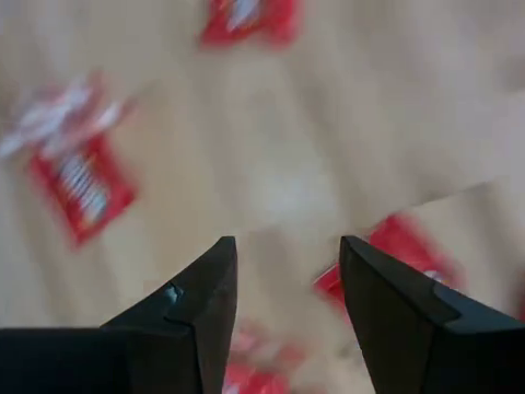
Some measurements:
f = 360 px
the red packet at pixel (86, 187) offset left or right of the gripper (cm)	14.5 left
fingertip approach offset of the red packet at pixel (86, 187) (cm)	15.7
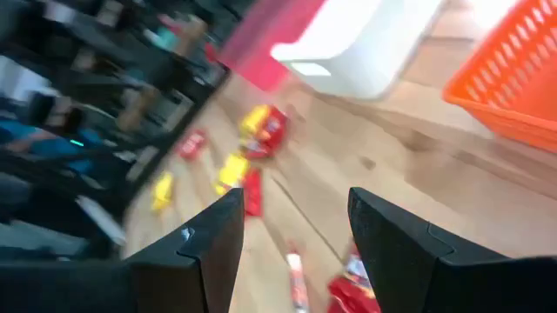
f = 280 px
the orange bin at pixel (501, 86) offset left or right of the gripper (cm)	14.1 right
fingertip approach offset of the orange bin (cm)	9.8
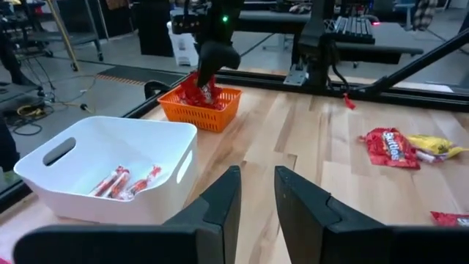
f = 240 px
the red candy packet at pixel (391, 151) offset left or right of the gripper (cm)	25.4 right
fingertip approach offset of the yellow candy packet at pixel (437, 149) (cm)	27.5
